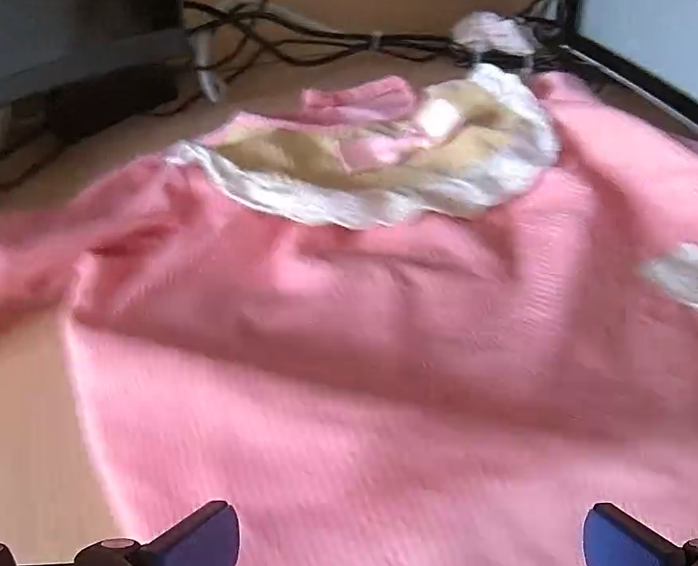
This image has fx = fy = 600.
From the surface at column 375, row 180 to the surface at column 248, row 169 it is 70 mm.
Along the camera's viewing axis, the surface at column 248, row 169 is 326 mm out.
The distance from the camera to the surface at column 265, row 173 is 330 mm.
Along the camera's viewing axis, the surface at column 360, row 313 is 260 mm out.
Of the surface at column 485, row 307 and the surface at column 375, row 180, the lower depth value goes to the surface at column 485, row 307.
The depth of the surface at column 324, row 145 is 360 mm.
